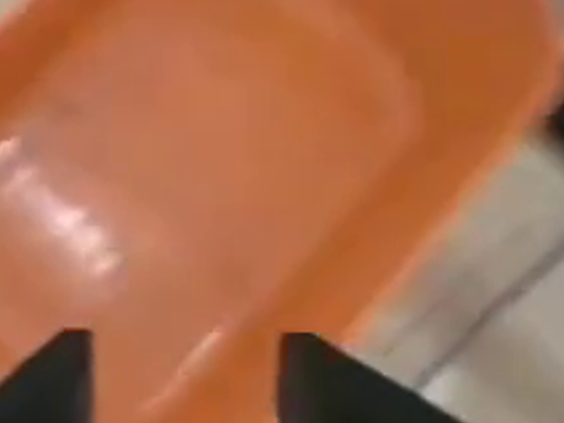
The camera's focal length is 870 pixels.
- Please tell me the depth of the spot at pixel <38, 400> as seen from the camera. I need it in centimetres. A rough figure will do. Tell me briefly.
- The spot at pixel <38, 400> appears at a camera distance of 8 cm.
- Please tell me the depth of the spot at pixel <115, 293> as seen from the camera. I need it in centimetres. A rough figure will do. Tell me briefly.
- The spot at pixel <115, 293> appears at a camera distance of 30 cm.
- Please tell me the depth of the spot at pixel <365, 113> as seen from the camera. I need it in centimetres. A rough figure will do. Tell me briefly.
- The spot at pixel <365, 113> appears at a camera distance of 34 cm.
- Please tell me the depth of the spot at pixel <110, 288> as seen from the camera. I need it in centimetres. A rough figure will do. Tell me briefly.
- The spot at pixel <110, 288> appears at a camera distance of 30 cm.
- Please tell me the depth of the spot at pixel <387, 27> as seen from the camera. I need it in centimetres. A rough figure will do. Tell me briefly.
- The spot at pixel <387, 27> appears at a camera distance of 33 cm.
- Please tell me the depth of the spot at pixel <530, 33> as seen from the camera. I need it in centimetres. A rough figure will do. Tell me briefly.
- The spot at pixel <530, 33> appears at a camera distance of 28 cm.
